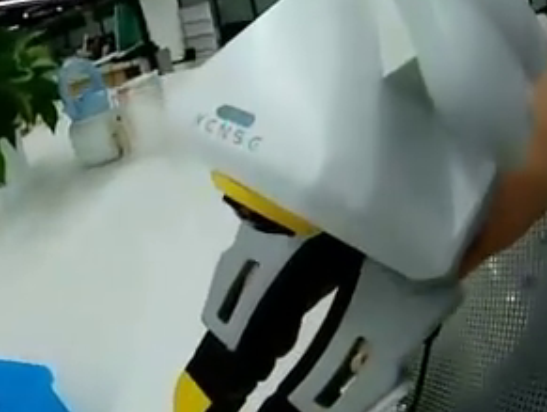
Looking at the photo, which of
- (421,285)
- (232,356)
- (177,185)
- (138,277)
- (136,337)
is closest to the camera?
(421,285)

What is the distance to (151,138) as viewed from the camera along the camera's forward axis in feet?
2.219

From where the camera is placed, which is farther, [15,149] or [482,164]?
[15,149]

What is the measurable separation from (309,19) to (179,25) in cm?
551.2

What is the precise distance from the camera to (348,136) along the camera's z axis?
6.3 cm

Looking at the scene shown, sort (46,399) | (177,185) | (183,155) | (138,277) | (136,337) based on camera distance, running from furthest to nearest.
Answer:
(183,155) → (177,185) → (138,277) → (136,337) → (46,399)

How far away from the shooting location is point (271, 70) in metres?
0.068

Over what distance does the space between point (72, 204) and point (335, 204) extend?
1.904 feet

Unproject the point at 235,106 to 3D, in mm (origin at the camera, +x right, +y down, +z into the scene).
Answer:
(-6, -18, 69)

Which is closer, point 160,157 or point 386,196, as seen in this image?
point 386,196

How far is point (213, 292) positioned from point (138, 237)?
0.313 metres

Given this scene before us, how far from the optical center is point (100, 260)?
40.8 cm

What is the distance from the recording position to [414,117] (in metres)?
0.066

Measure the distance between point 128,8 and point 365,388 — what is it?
1.973 meters

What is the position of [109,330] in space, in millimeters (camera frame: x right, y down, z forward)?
(-140, 107, 310)

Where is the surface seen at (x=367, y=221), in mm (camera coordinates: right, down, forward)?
(16, 2, 66)

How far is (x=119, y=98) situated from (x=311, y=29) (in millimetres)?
645

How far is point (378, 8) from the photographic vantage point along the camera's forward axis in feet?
0.222

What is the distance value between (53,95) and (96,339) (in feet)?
1.576

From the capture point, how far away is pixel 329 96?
64 millimetres

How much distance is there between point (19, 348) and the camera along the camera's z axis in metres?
0.294

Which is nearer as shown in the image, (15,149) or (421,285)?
(421,285)

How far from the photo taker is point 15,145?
549 mm
